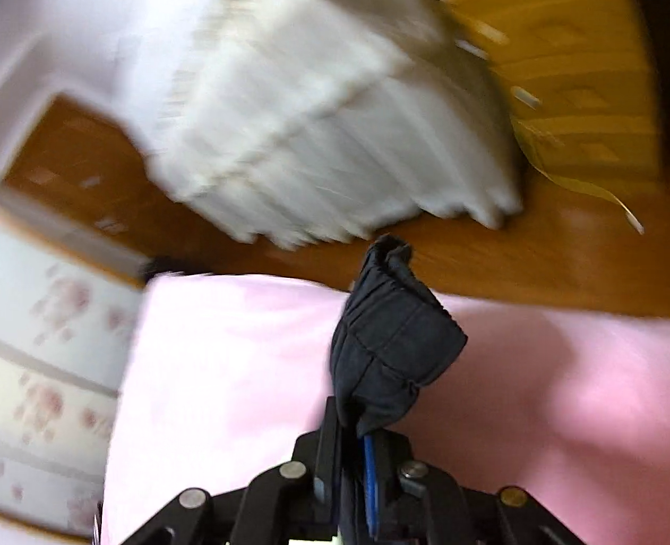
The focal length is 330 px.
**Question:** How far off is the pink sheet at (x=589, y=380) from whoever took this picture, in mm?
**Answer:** About 134 mm.

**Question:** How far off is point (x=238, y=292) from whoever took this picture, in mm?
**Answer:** About 485 mm.

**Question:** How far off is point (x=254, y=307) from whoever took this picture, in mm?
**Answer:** About 419 mm.

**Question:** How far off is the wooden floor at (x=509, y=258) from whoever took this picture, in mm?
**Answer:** About 729 mm.

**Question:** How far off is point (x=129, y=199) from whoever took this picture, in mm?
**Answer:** About 2087 mm.

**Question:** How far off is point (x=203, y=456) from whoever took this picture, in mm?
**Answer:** About 374 mm.

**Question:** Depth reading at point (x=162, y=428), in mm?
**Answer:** It's 547 mm away.

